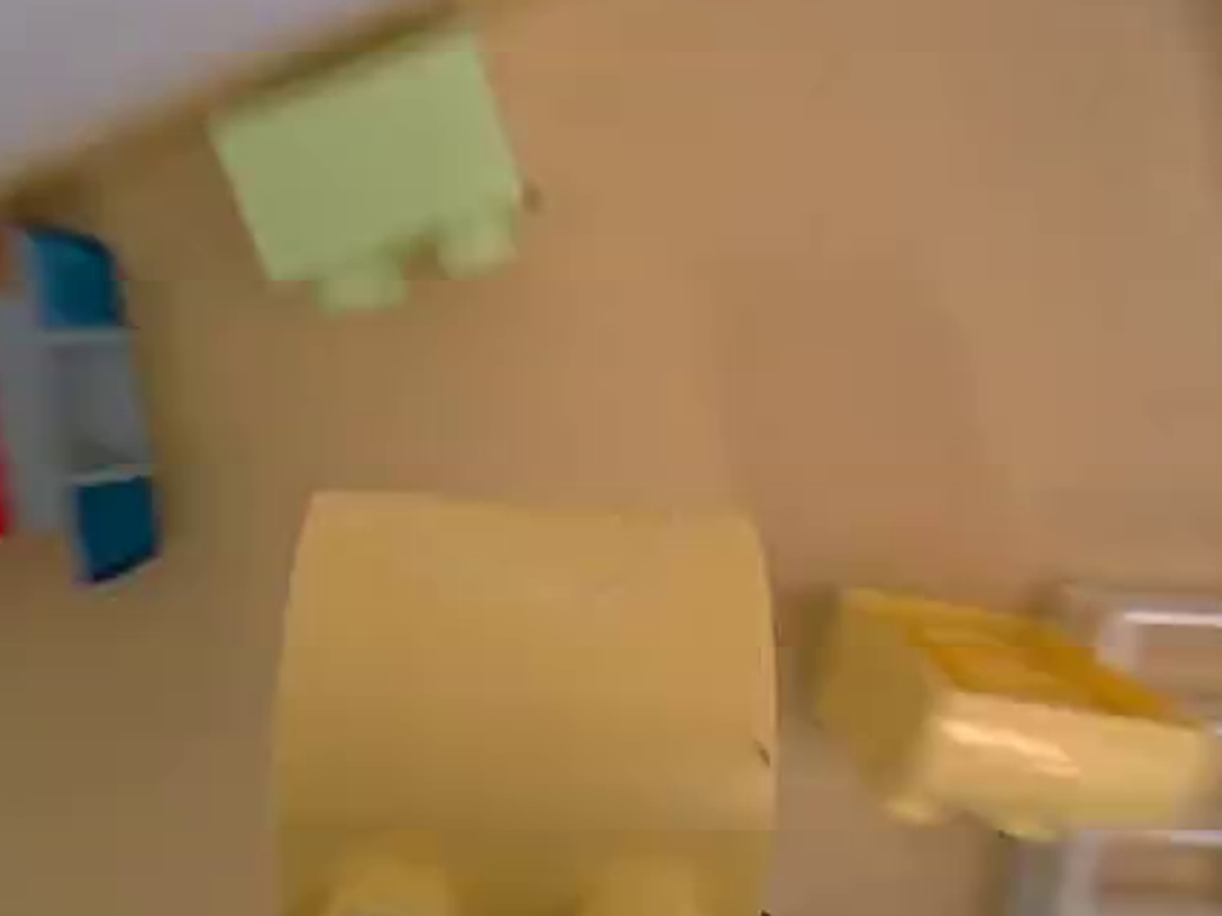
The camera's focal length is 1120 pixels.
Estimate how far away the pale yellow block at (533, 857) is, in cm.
7.6
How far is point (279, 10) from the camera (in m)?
0.164
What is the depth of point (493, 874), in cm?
7.4
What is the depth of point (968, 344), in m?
0.165
